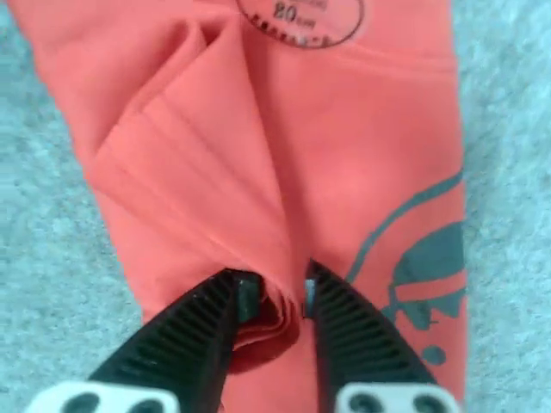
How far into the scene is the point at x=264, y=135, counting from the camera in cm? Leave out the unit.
12.4

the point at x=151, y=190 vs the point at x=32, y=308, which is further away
point at x=32, y=308

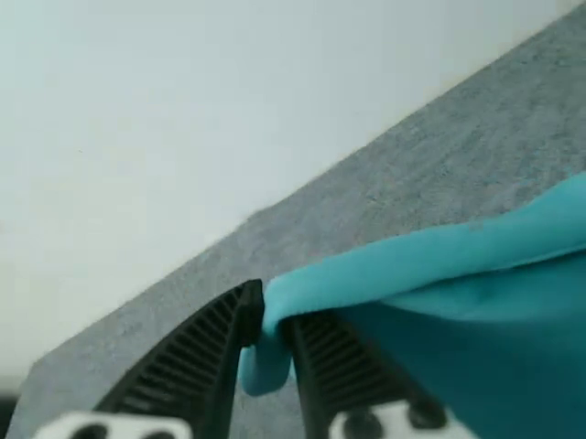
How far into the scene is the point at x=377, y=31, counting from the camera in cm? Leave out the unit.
39.8

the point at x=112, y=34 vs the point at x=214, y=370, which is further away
point at x=112, y=34

